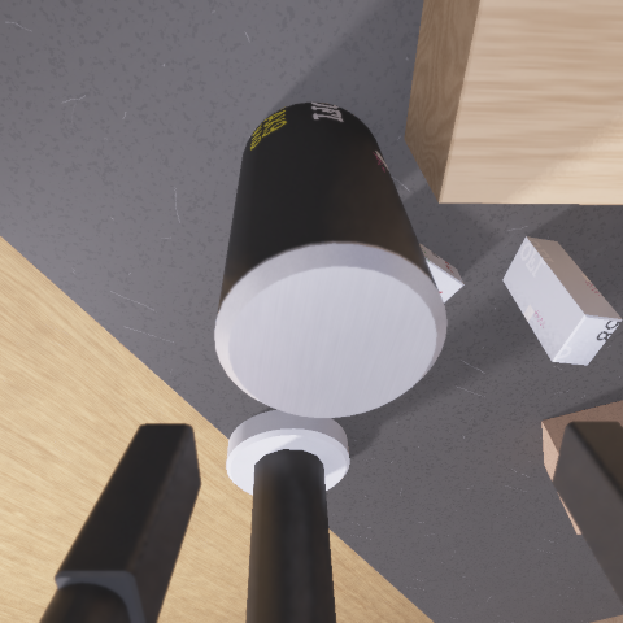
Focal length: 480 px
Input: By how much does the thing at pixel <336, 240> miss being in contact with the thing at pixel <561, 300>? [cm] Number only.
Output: 9
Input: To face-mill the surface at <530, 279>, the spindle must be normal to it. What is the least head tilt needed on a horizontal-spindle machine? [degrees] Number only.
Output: 0
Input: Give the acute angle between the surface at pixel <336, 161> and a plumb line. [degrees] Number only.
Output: 0
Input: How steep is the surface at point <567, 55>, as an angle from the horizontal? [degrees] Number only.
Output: 0
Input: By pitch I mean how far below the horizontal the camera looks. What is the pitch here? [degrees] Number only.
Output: 50
